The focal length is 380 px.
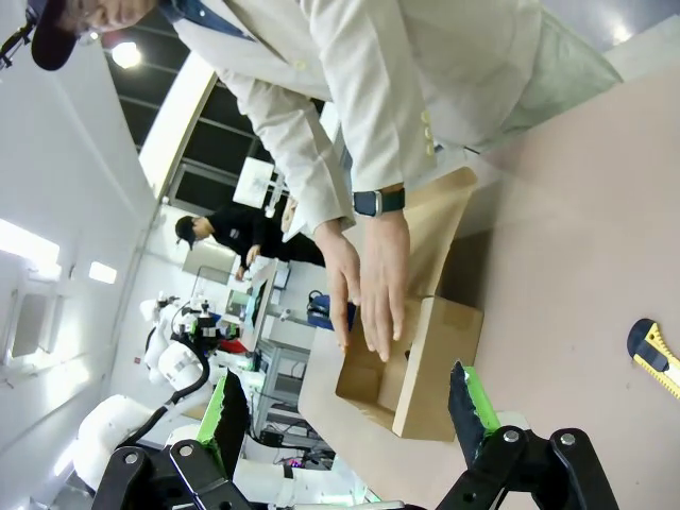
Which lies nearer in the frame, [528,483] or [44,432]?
[528,483]

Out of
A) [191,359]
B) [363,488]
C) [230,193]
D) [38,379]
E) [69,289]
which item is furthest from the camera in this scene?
[230,193]

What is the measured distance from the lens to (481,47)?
0.480 meters

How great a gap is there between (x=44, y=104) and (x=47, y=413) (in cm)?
279.9

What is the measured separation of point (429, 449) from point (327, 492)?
498 mm

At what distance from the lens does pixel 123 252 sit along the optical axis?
464.6 cm

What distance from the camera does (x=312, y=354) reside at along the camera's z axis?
114.5 centimetres

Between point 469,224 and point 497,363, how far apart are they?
0.241 m

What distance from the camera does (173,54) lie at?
5.657 metres

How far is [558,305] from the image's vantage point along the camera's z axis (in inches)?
14.85

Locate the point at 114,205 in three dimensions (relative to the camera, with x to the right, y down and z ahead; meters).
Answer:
(-2.532, -0.658, 3.792)

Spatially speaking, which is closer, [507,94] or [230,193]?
[507,94]

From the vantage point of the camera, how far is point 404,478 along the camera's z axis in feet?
1.735

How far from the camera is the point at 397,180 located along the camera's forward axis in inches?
16.55

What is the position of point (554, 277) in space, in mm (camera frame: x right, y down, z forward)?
(244, 15, 394)

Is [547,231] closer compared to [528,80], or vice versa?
[547,231]

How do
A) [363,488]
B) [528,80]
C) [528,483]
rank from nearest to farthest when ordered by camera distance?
[528,483], [528,80], [363,488]

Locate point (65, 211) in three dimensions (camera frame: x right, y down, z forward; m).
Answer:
(-2.247, -0.428, 2.579)

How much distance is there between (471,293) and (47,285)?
3235mm

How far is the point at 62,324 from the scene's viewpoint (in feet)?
9.755

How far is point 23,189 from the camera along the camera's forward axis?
184.4 cm

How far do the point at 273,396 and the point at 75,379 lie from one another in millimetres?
2881

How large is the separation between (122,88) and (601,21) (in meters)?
6.753
